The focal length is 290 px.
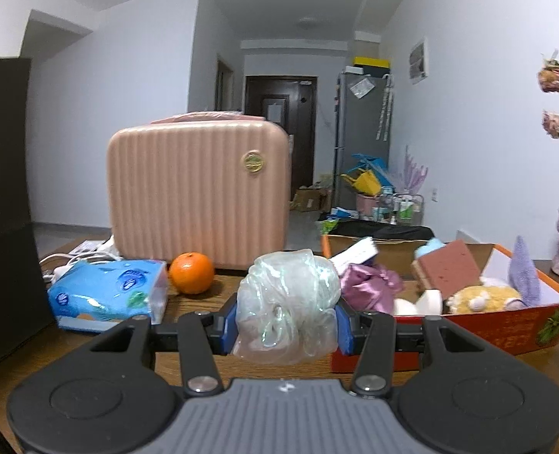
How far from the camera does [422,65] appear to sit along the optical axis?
1.741m

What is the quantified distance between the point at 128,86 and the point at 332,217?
2.511 meters

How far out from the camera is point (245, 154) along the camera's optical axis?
39.3 cm

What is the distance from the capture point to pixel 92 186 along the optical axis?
8.819 feet

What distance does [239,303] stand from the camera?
0.128 meters

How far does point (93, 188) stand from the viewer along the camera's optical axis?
2.691 metres

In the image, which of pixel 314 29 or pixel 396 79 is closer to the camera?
pixel 396 79

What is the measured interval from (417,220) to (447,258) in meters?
1.753

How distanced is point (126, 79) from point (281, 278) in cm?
311.4

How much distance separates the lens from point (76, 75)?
2345 millimetres

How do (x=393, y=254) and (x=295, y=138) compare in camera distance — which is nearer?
(x=393, y=254)

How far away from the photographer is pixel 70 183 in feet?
8.841

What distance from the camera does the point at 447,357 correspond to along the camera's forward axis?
0.065m

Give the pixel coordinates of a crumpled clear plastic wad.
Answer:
(288,311)

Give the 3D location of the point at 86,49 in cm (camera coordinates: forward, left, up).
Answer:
(225.8, 222.9, 202.6)

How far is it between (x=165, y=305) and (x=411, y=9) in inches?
109.43

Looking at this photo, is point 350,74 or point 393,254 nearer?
point 393,254

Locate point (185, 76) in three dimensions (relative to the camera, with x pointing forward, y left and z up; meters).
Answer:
(2.334, 0.893, 1.411)
